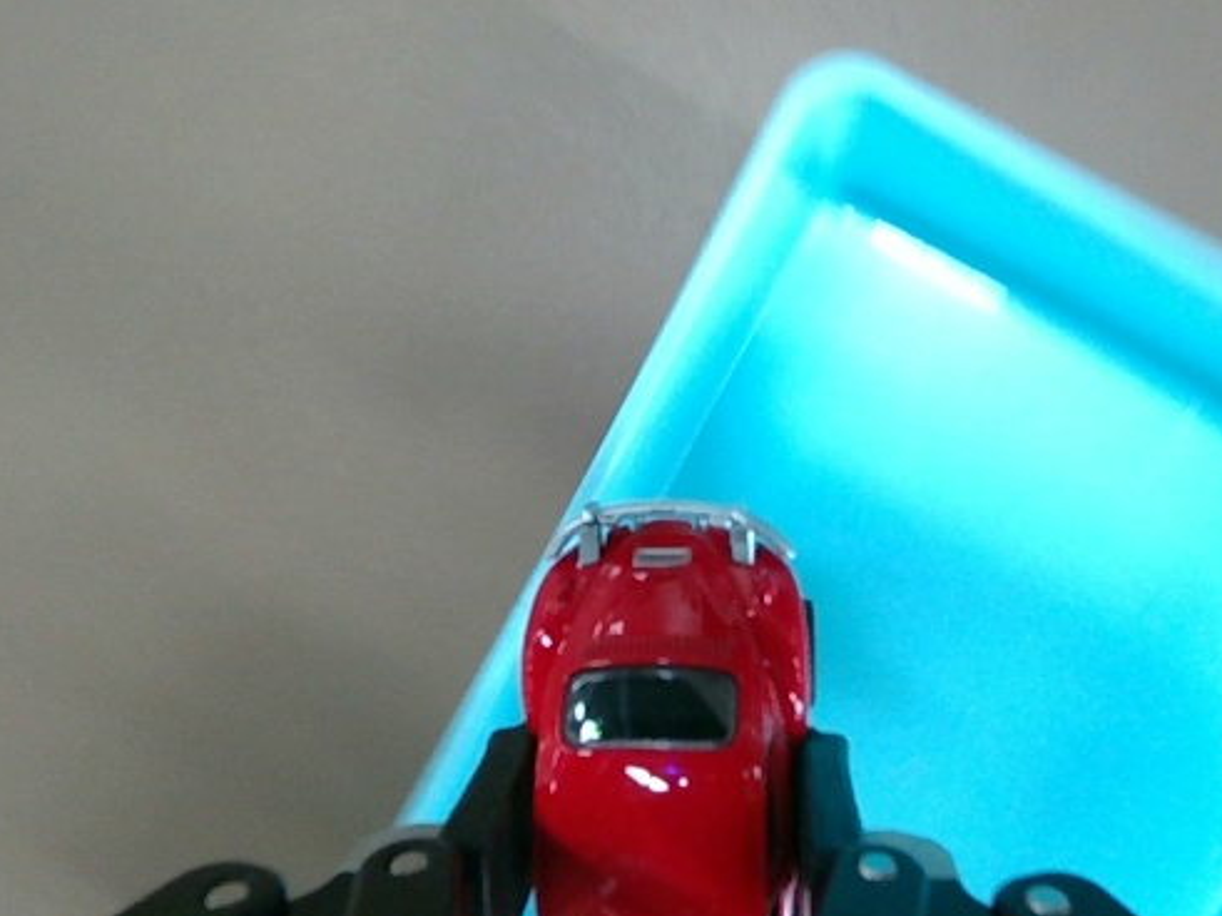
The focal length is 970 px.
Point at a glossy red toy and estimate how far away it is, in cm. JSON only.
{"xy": [668, 665], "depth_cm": 13.9}
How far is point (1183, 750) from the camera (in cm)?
29.6
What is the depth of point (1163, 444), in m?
0.284
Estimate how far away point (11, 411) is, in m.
0.310
